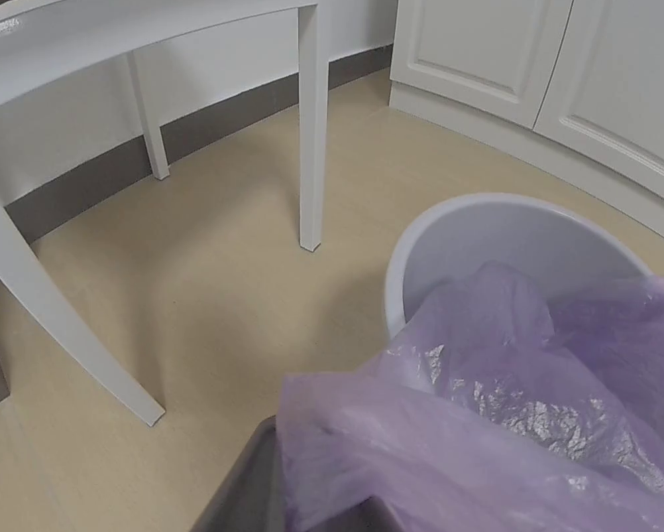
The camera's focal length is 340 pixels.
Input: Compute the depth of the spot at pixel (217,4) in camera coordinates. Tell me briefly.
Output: 0.189 m from the camera.
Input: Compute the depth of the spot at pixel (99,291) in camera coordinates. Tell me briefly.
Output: 0.450 m from the camera.
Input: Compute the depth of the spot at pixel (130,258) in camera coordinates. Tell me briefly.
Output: 0.499 m from the camera.
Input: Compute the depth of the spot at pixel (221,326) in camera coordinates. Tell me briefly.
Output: 0.438 m from the camera.
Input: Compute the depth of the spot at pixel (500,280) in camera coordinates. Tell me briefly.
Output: 0.222 m from the camera.
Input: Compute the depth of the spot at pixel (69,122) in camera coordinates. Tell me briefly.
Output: 0.459 m from the camera.
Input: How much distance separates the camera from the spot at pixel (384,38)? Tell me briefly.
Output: Its depth is about 1.098 m.
